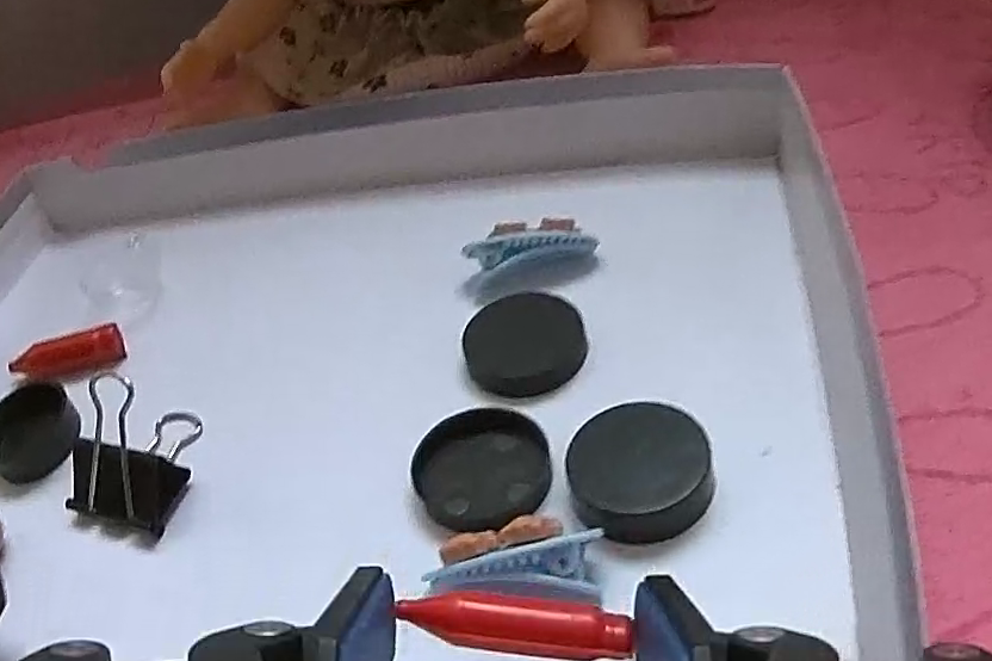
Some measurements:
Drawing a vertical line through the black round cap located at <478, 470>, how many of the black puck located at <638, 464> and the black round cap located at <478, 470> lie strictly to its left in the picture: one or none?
none
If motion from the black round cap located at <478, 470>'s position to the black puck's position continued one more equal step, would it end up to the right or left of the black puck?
right
